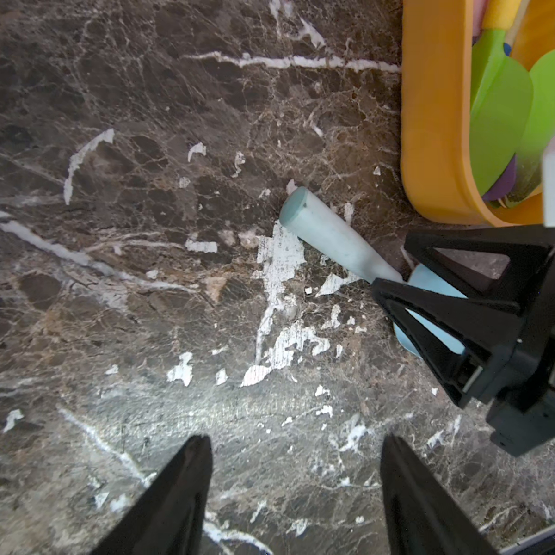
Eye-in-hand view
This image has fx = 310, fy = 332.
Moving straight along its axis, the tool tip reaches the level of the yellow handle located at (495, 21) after 17.6 centimeters.
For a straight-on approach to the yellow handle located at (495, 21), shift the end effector 12.4 centimeters right and 13.3 centimeters up.
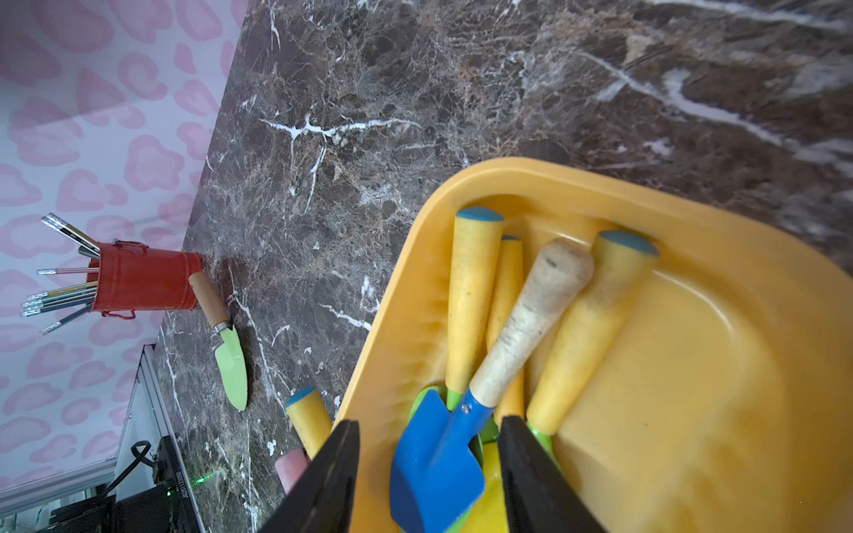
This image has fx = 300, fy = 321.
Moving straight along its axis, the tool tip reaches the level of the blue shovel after 4.6 centimeters.
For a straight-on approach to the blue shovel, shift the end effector 0.8 centimeters right and 10.8 centimeters down.
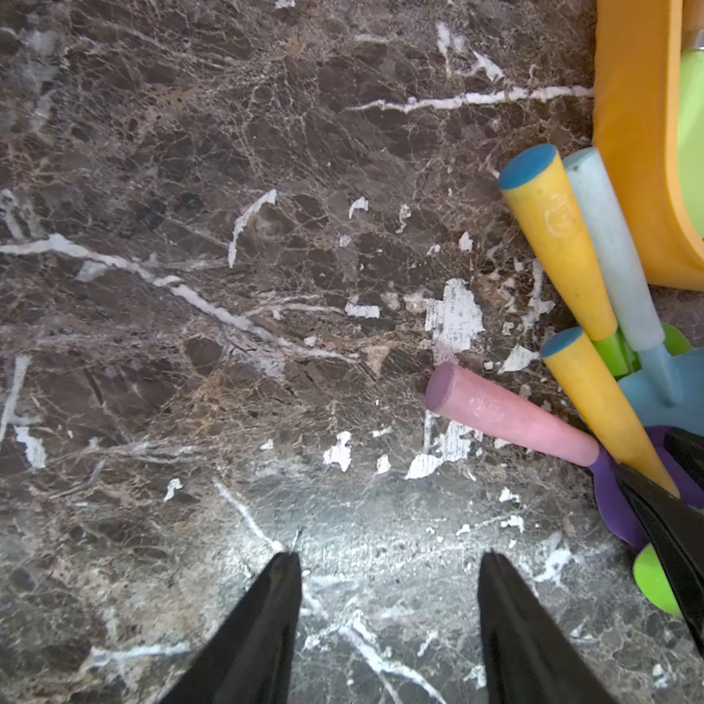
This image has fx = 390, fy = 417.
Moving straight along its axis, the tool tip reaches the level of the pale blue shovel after 12.4 centimeters.
